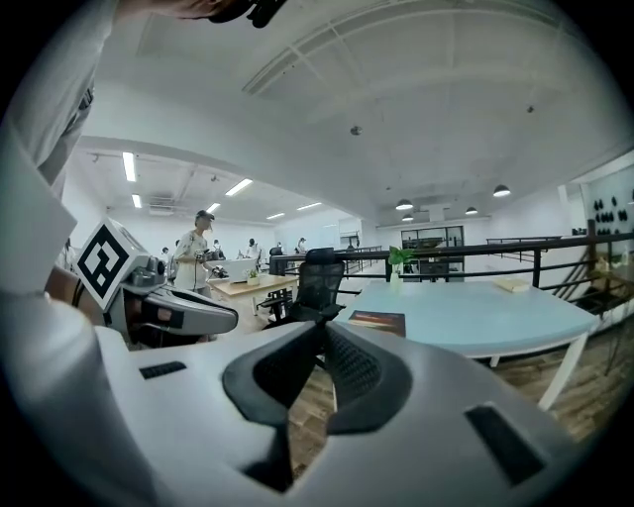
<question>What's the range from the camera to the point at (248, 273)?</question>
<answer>1.42 m</answer>
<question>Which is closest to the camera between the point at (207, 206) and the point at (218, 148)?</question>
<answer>the point at (218, 148)</answer>
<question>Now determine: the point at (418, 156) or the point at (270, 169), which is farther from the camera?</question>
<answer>the point at (418, 156)</answer>
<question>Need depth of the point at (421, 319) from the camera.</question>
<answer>0.50 m</answer>
